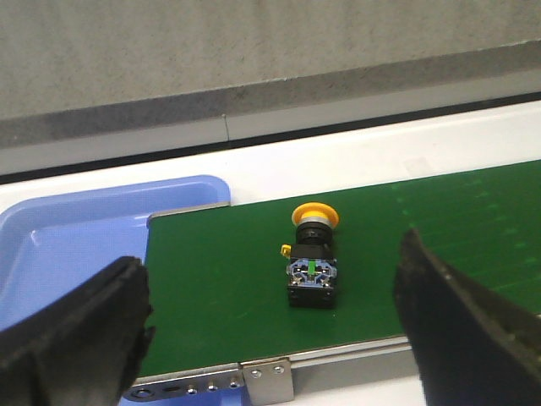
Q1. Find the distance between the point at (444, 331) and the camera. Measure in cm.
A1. 9.3 centimeters

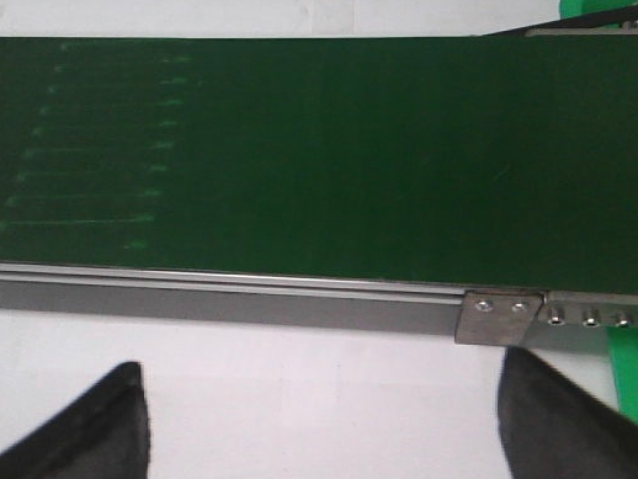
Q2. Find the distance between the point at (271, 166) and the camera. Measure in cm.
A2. 31.3 centimeters

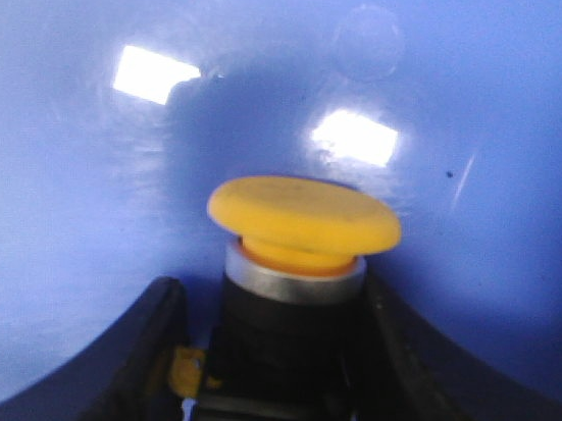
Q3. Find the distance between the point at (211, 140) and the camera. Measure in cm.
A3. 12.4 centimeters

